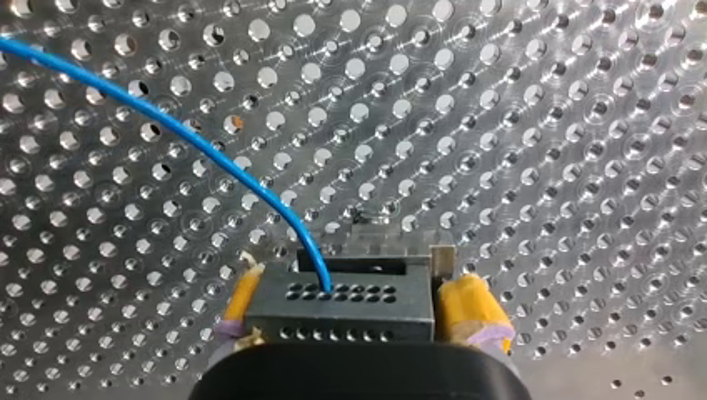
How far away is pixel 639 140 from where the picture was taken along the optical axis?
0.788 ft

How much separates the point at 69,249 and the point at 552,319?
0.267 metres

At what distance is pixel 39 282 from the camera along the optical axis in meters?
0.277

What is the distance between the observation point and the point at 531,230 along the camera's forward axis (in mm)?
261

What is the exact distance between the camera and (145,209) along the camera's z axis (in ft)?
0.845

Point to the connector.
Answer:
(350, 304)

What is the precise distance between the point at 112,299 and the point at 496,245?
21.4 centimetres

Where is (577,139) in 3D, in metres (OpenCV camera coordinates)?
(0.106, -0.036, 0.240)

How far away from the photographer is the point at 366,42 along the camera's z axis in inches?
8.76

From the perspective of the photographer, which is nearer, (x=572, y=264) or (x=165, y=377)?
(x=572, y=264)

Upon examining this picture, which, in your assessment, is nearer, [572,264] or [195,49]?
[195,49]

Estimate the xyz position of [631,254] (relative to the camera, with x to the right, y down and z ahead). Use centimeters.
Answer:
(14.5, 2.1, 26.6)

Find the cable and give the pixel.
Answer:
(207,150)

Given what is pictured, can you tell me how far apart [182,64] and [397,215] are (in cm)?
12.5

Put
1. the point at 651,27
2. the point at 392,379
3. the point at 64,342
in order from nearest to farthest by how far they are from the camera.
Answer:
the point at 392,379 < the point at 651,27 < the point at 64,342

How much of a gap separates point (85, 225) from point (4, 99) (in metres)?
0.070

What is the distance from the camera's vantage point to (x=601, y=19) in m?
0.217

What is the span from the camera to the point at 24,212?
0.259 m

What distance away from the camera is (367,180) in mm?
250
